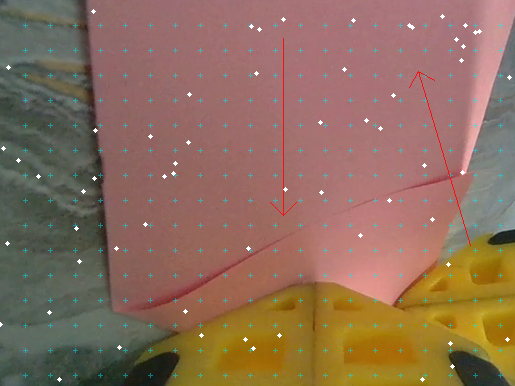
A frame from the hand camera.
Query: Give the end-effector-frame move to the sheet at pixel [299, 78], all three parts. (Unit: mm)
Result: left by 2 mm, up by 51 mm, forward by 1 mm
